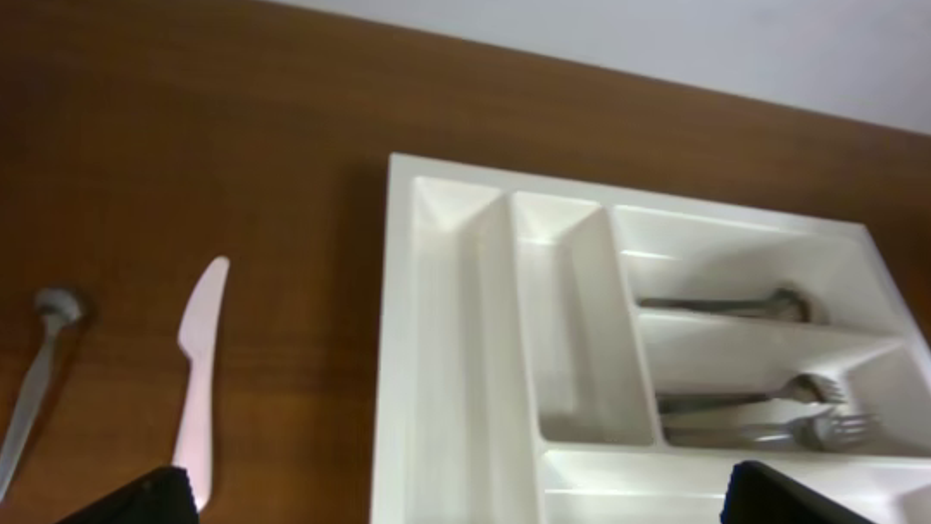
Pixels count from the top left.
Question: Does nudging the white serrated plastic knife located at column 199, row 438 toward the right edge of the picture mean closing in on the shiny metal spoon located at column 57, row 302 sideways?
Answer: no

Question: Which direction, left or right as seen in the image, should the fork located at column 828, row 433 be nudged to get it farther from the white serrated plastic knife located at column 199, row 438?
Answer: right

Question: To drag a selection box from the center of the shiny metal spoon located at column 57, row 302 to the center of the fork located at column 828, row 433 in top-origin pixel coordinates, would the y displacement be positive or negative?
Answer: positive

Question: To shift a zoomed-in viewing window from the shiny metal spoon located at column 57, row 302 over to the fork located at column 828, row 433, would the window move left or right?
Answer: right

